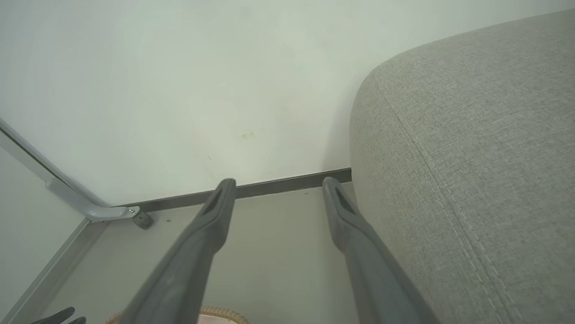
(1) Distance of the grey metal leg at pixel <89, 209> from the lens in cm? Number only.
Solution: 69.4
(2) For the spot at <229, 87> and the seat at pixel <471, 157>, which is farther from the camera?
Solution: spot at <229, 87>
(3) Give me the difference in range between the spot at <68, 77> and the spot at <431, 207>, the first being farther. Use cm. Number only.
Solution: 29.1
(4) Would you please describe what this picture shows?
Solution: Two dark grey gripper fingers reach towards a pale wall and floor, with a large grey fabric-covered piece of furniture on the right, a metal leg with a caster on the left, and a tan rim partly visible at the bottom.
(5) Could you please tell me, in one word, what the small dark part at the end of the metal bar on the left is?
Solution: Wheel
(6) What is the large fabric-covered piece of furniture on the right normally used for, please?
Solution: It is normally used for sitting on.
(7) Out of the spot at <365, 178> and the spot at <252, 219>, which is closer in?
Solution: spot at <365, 178>
